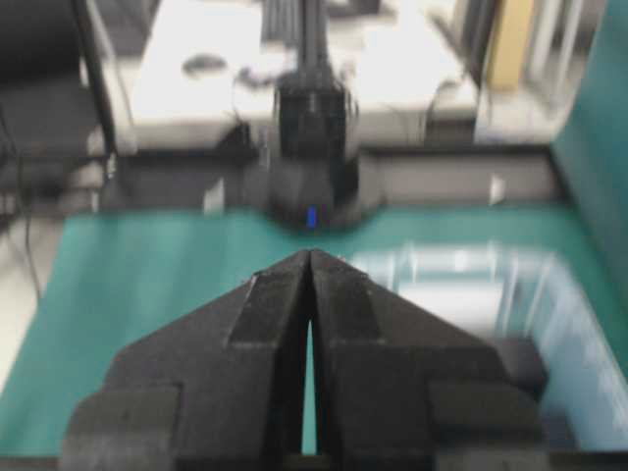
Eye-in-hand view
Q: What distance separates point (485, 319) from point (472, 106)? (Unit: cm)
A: It comes to 65.1 centimetres.
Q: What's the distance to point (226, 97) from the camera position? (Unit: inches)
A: Approximately 45.6 inches.
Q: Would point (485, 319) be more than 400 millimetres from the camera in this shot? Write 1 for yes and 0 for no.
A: 1
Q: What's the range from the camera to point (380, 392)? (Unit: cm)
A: Approximately 8.2 centimetres.
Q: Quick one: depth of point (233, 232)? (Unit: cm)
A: The depth is 83.8 centimetres.
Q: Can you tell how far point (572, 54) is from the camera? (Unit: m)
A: That's 2.832 metres.
